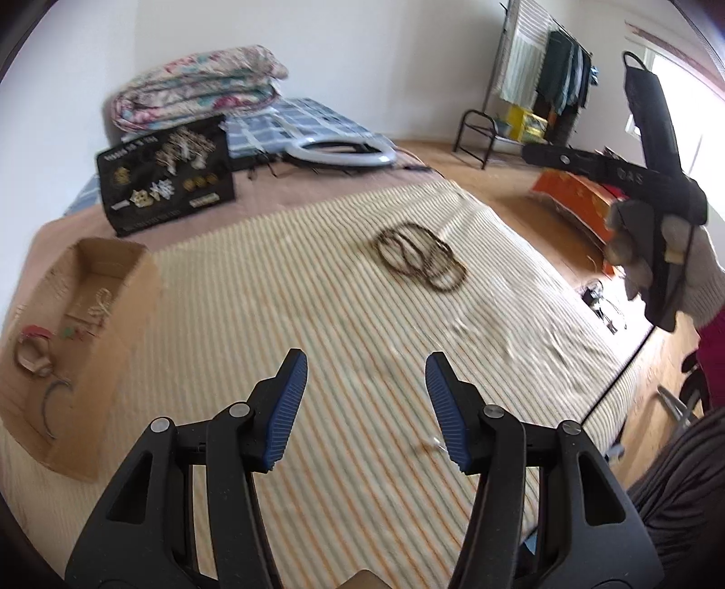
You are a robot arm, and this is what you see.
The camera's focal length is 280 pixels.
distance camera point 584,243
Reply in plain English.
It's about 1241 millimetres away.

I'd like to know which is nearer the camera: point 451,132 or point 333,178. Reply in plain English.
Point 333,178 is the nearer one.

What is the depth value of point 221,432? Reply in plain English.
Around 62 millimetres.

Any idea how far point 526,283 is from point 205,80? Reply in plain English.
That's roughly 1213 millimetres.

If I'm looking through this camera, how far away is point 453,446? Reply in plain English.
Close to 66 millimetres.

